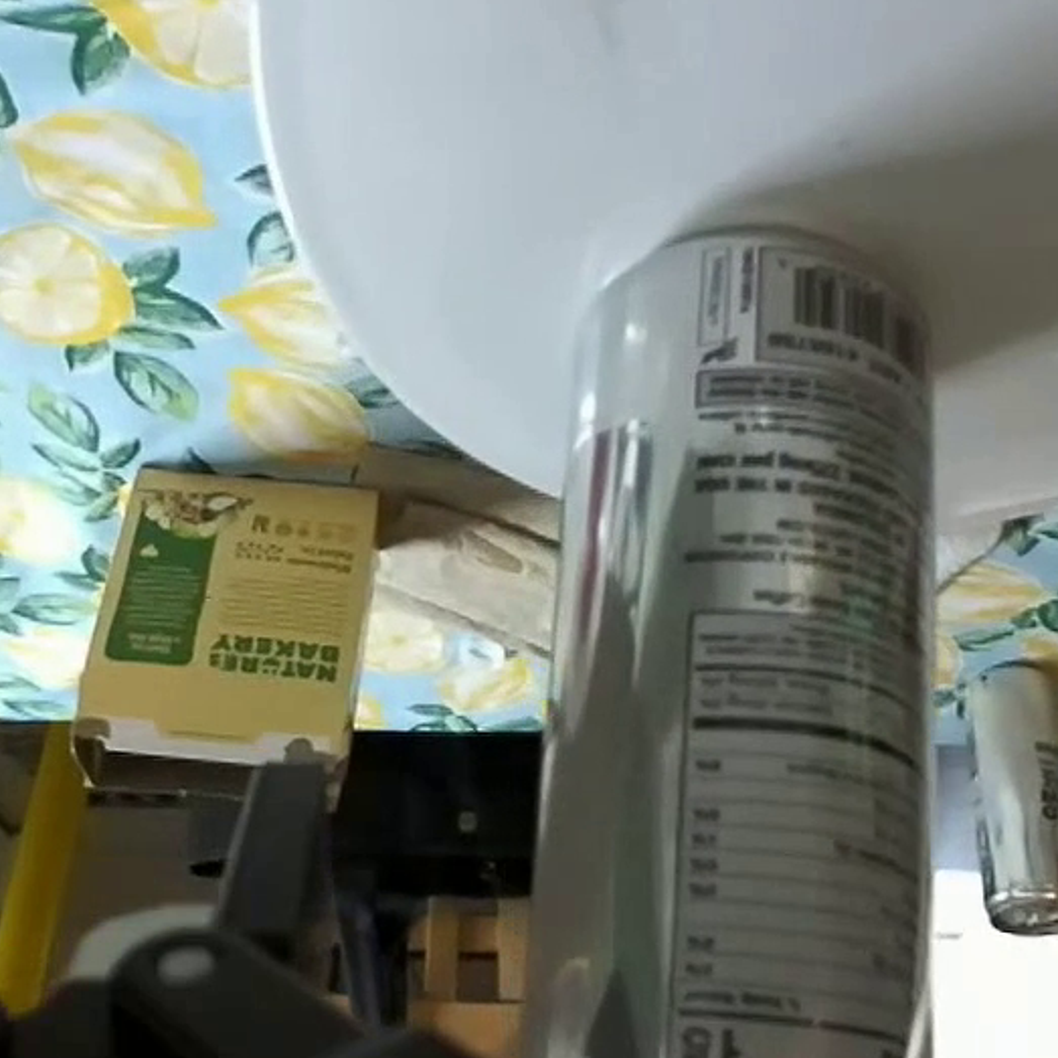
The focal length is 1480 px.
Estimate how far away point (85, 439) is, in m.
0.78
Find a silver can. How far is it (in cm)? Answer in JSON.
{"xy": [729, 945], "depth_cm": 16.9}
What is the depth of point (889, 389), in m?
0.21
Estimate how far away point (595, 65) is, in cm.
20.4
